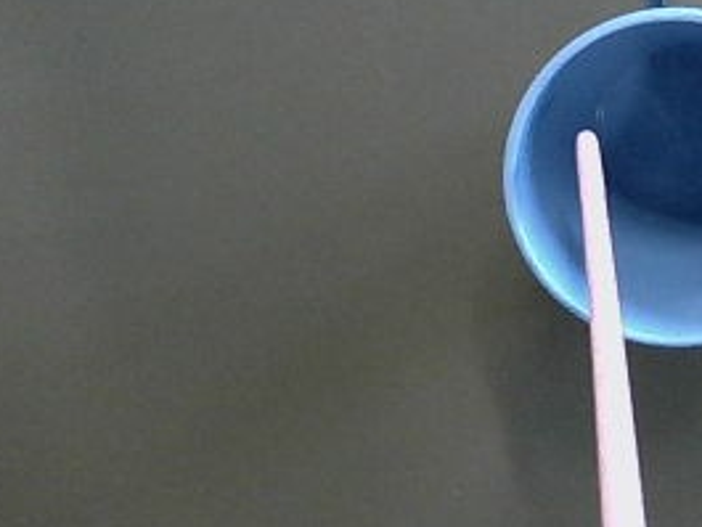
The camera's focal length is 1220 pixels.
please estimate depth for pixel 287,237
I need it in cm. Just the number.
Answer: 43.7
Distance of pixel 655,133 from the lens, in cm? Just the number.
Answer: 38.7
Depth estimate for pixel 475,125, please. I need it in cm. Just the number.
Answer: 40.9
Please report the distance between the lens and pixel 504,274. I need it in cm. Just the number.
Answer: 41.7
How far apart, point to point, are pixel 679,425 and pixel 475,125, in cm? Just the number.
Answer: 12.3
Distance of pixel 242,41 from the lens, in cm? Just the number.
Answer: 42.6
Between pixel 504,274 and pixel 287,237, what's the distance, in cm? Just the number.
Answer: 7.7
